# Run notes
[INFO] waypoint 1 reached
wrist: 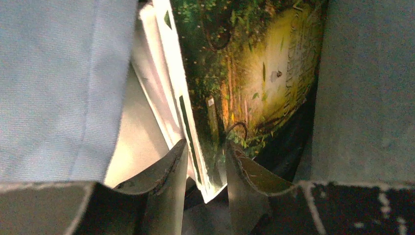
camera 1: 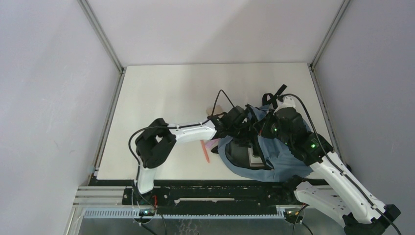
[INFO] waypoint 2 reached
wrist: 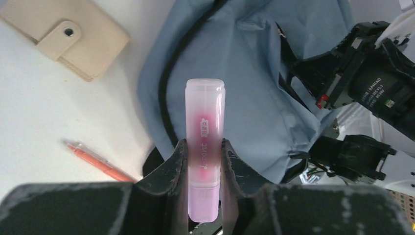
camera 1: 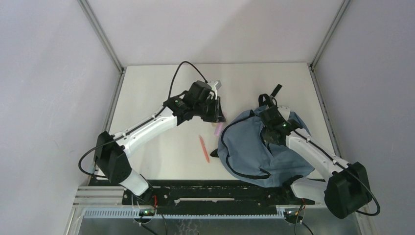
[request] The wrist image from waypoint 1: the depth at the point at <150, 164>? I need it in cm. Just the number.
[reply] 20.7
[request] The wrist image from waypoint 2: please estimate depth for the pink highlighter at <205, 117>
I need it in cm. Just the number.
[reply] 12.7
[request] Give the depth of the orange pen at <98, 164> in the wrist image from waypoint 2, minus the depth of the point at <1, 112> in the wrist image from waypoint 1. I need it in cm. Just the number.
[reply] 19.4
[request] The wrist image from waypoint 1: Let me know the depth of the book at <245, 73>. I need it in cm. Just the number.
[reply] 14.6
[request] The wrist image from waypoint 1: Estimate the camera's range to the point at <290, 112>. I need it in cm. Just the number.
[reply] 21.7
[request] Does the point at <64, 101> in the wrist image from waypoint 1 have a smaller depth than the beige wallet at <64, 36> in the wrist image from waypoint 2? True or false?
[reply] True.
